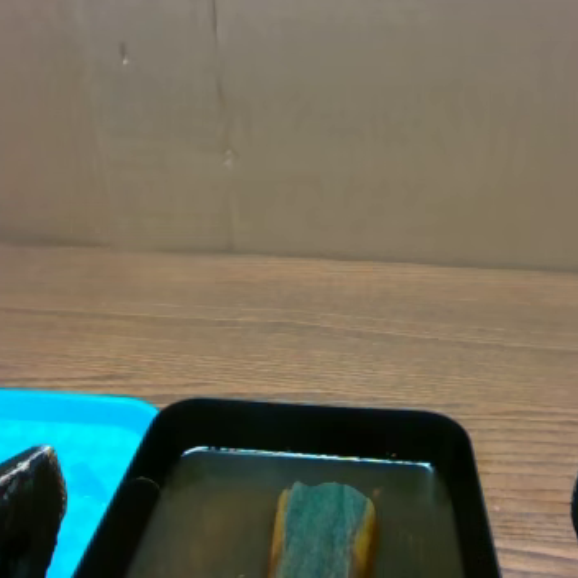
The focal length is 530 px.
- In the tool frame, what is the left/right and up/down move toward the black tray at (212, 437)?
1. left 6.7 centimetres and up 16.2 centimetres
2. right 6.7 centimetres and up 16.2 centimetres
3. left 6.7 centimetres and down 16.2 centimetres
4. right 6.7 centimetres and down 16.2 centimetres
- 3
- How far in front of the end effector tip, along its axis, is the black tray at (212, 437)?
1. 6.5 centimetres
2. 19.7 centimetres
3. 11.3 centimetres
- 2
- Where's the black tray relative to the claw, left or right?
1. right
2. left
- 2
